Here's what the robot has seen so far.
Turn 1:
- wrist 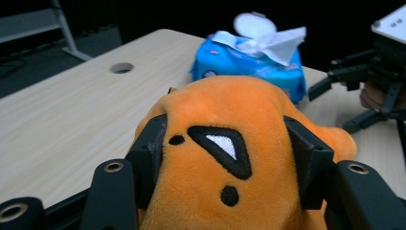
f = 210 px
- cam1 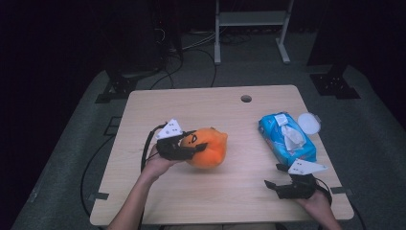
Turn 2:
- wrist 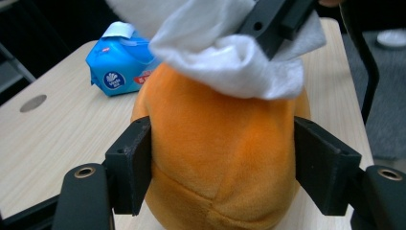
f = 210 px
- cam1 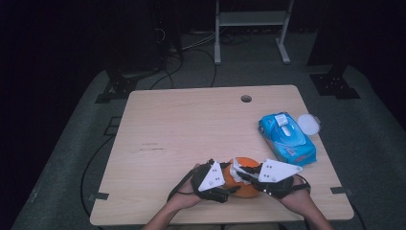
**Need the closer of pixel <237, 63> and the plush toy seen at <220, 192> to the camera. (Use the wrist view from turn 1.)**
It looks like the plush toy seen at <220, 192> is nearer.

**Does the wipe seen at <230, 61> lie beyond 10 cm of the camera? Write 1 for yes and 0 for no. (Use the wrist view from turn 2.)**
0

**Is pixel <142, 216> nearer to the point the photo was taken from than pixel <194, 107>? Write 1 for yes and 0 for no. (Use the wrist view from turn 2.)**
0

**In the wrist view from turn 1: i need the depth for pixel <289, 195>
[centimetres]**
Pixel <289, 195> sits about 7.3 cm away.

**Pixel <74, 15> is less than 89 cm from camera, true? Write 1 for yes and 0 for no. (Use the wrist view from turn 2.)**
0

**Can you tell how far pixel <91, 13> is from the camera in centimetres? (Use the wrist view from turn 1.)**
Roughly 180.9 cm.

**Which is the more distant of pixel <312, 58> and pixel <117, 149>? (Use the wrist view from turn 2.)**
That would be pixel <312, 58>.

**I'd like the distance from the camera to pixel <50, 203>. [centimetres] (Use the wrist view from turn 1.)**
Pixel <50, 203> sits about 22.6 cm away.

